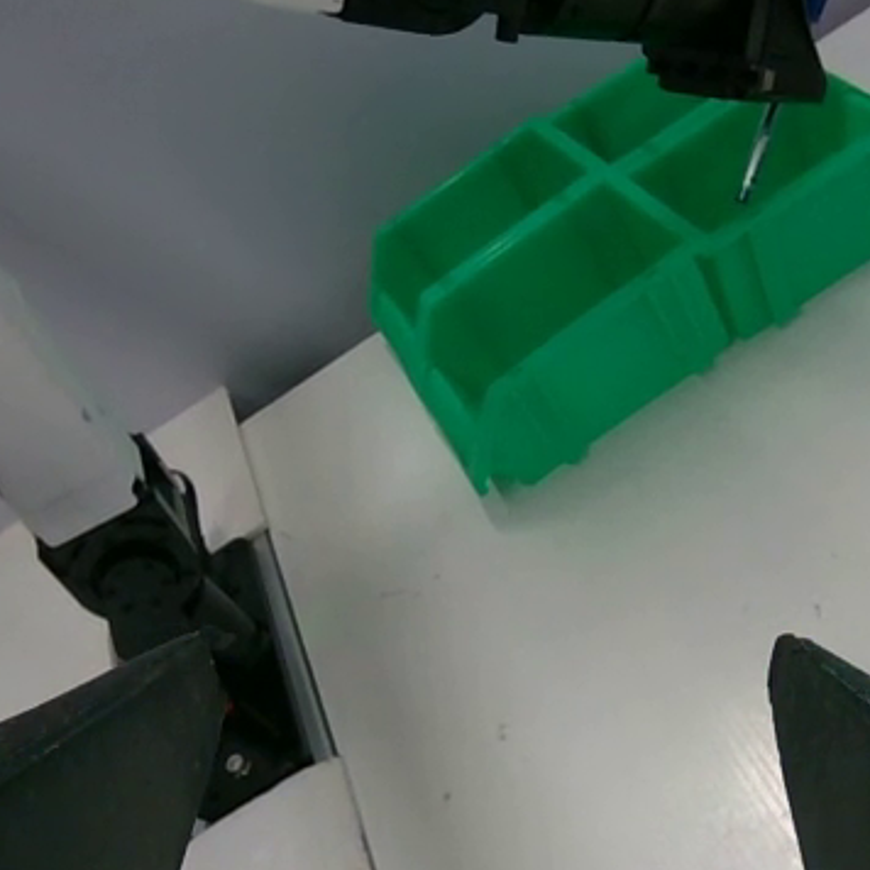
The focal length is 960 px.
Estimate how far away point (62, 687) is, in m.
0.631
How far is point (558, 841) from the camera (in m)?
0.420
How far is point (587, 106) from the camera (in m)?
0.671
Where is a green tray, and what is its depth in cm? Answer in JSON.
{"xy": [587, 267], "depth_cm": 60.6}
